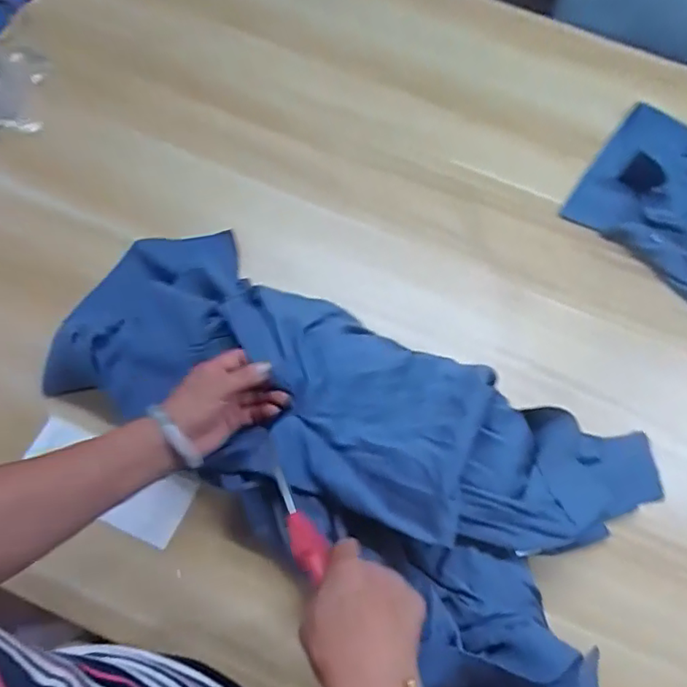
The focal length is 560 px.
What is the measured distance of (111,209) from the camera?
74.2 centimetres

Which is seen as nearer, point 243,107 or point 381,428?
point 381,428

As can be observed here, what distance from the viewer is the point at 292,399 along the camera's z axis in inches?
22.05

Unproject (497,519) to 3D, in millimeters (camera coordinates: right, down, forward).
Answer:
(151, 171, 522)

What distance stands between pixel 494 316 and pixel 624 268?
0.617ft

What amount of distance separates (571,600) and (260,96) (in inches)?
28.82

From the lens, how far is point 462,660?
18.58 inches

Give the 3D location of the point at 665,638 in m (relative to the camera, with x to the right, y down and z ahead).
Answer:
(0.341, 0.312, 0.544)

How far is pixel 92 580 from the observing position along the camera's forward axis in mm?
593

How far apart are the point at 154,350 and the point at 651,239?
0.608 metres

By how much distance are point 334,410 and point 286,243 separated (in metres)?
0.250

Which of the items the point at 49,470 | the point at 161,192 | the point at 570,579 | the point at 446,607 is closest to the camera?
the point at 49,470

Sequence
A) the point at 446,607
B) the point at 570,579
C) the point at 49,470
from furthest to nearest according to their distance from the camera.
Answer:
the point at 570,579 → the point at 446,607 → the point at 49,470

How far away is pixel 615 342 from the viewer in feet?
2.077

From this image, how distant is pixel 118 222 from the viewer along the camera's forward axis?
2.414ft

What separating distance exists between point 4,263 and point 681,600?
0.849 m

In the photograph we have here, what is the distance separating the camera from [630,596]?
560mm

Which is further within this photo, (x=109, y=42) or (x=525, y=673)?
(x=109, y=42)

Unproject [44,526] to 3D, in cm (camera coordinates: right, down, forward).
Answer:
(-21.8, 13.6, 43.1)

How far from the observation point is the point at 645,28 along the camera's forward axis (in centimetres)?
147.5

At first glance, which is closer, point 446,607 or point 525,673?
point 525,673

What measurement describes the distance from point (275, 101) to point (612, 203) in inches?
18.70

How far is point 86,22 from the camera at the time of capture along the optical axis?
0.819m
